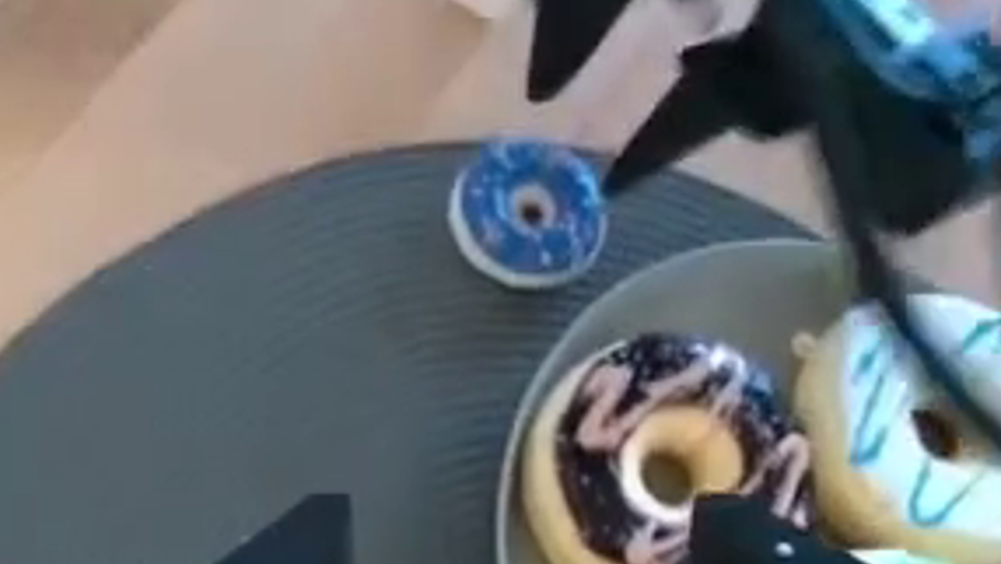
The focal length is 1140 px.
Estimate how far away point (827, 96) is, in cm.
23.8
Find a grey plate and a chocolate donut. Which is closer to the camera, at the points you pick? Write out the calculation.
Grey plate: pixel (743, 292), depth ≈ 36.0 cm
Chocolate donut: pixel (673, 408), depth ≈ 31.9 cm
Depths: 31.9 < 36.0
Closer: chocolate donut
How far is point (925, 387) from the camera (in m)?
0.320
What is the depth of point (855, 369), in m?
0.327
